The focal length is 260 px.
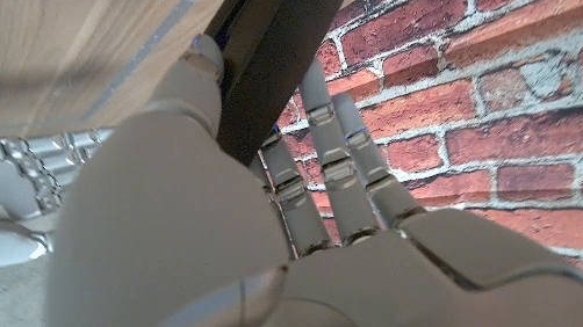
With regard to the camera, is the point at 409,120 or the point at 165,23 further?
the point at 409,120

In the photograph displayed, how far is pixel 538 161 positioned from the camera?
388 millimetres

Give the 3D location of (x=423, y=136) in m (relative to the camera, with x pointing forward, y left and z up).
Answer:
(0.461, -0.227, 0.041)

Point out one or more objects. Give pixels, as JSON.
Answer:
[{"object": "stapler", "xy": [278, 56]}]

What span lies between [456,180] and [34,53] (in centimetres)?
61.1

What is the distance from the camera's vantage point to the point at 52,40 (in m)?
0.276

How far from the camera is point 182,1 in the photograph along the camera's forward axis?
0.296 m

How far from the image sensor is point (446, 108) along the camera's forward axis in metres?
0.431

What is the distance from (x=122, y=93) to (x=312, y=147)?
0.389 meters

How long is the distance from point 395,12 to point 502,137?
24.1 cm

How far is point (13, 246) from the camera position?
244 millimetres

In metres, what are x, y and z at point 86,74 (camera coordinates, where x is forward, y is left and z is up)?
(0.367, 0.292, 0.115)

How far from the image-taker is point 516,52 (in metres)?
0.378

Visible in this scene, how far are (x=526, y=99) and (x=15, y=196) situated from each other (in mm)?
634

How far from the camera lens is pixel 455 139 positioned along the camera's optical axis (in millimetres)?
438

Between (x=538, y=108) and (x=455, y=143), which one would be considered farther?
(x=455, y=143)

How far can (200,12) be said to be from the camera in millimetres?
327

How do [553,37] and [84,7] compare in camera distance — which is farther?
[553,37]
